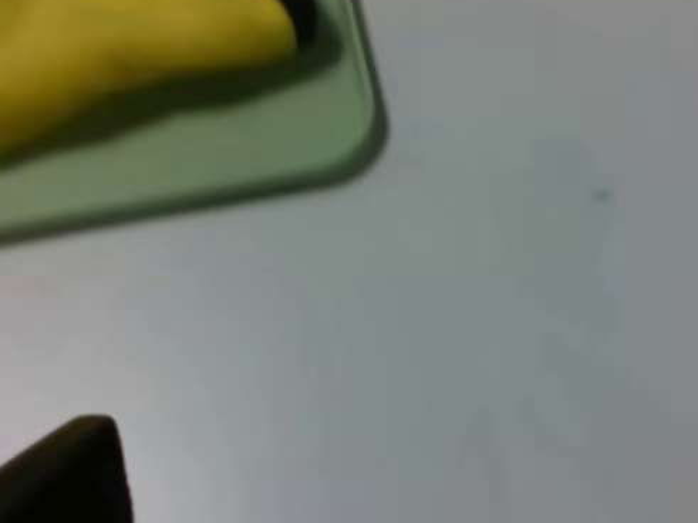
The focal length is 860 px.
Measured against the claw, the towel near (x=117, y=19) lies left.
The remaining forward travel before the fingers are even with the towel near (x=117, y=19) is 297 mm.
In my own camera frame, to point at the towel near (x=117, y=19) I have to go up.
